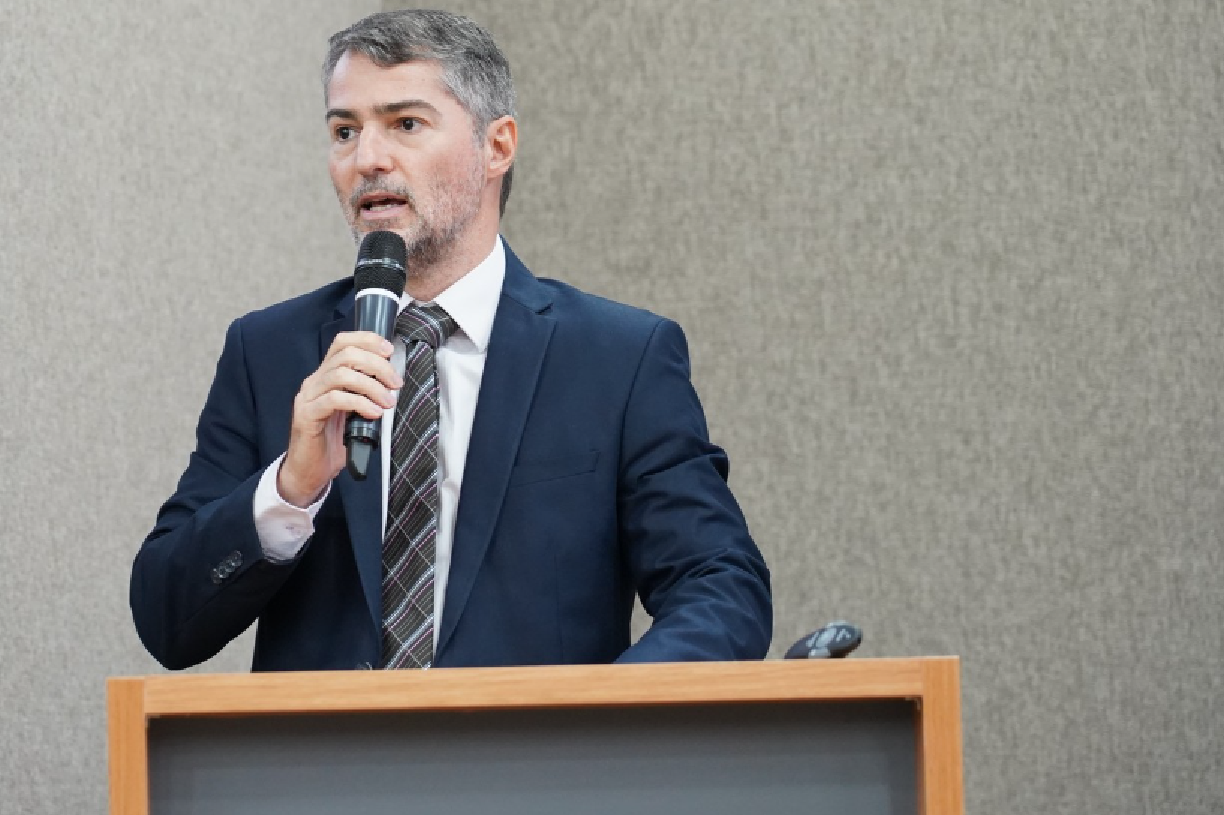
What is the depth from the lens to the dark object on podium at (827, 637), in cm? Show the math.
Edge pixels: (793, 643), (862, 641)
Actual span across the line of sight ≈ 5.3 cm
Apparent span = sqrt((862 - 793)^2 + (643 - 641)^2) = 69 px
Focal length ≈ 4320 px
Depth = focal length * actual span / apparent span = 4320 * 5.3 / 69 = 331.8 cm
